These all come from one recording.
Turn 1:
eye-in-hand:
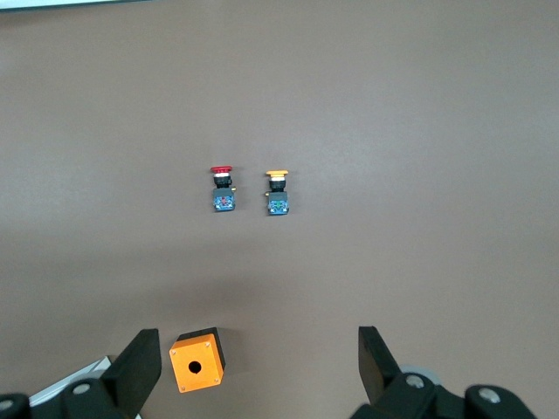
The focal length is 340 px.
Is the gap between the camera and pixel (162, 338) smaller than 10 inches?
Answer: No
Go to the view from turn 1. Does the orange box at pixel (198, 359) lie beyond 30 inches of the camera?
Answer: No
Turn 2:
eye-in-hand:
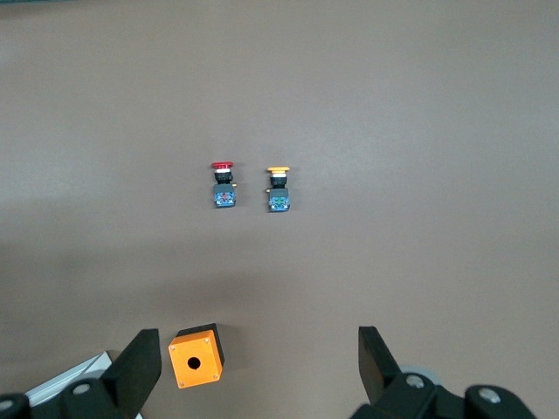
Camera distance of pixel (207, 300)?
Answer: 24.6 inches
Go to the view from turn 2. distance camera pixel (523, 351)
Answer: 25.0 inches
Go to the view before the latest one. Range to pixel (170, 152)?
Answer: 23.9 inches
